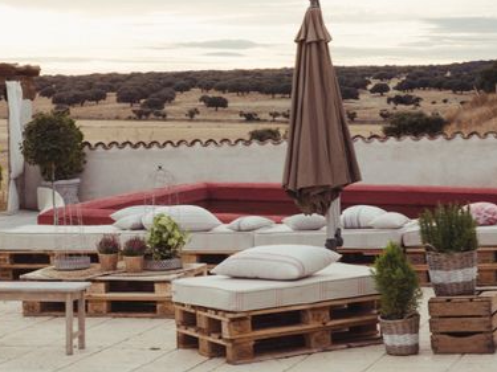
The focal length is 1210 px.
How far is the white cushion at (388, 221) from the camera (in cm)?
1127.3
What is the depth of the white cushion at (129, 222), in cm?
1156.2
